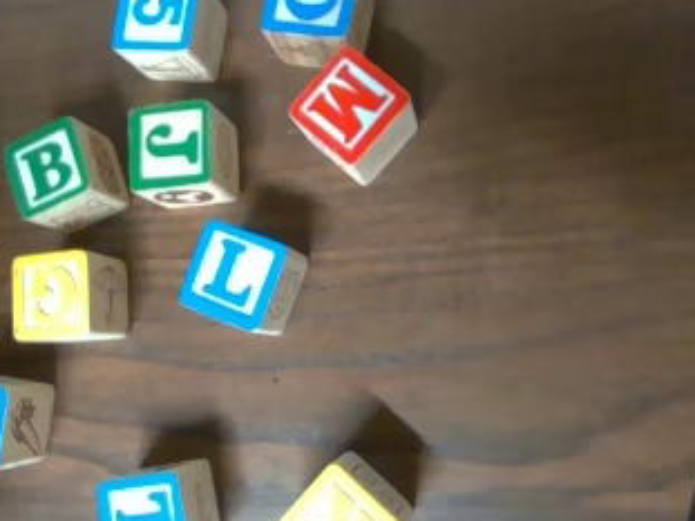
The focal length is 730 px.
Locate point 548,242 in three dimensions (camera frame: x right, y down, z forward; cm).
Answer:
(6.7, -0.6, 24.9)

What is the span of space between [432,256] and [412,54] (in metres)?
0.07

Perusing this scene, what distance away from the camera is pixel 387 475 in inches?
9.74

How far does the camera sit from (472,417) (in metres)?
0.25

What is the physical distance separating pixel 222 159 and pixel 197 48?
0.04 m

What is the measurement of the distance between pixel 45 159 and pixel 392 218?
126mm

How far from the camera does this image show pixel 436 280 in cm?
25.4

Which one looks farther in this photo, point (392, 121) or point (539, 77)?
point (539, 77)

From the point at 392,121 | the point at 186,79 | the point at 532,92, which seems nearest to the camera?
the point at 392,121

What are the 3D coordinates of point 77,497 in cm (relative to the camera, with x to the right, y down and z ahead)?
(-10.3, 9.0, 26.6)

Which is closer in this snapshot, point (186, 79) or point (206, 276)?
point (206, 276)

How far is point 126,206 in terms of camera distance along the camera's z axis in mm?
277

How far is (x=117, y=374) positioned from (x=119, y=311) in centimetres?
2.5

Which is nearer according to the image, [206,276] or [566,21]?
[206,276]

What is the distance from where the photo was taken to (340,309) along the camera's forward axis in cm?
25.9

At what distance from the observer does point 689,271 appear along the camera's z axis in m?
0.24

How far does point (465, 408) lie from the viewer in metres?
0.25

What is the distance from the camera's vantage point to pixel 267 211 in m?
0.27

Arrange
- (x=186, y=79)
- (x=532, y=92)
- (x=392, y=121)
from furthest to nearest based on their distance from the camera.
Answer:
(x=186, y=79) → (x=532, y=92) → (x=392, y=121)

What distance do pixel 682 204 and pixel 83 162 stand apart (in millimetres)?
203

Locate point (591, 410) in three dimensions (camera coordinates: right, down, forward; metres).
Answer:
(0.079, 0.049, 0.240)

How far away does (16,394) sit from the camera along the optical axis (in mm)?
249

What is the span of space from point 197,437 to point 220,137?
0.356 ft
